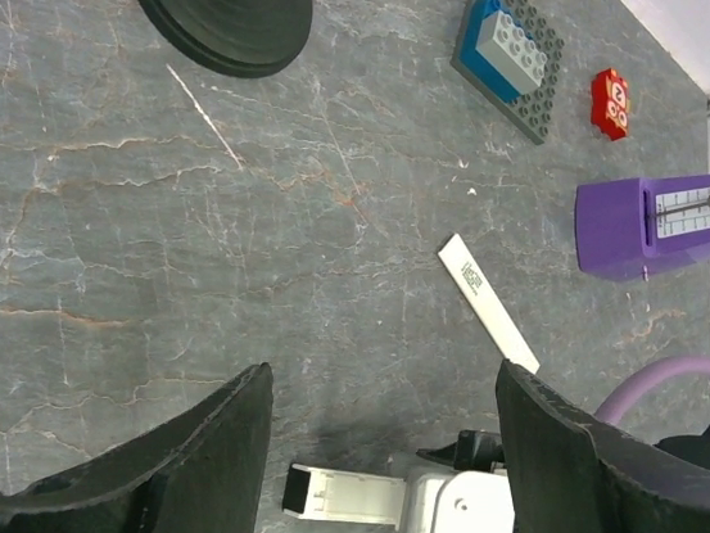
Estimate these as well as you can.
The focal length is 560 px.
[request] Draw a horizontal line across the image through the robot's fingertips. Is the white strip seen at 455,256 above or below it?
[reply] above
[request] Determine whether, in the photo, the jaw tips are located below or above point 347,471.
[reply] above
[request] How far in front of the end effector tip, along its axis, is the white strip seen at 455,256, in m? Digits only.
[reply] 0.238
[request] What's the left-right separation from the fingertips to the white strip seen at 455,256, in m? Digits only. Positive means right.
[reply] 0.053
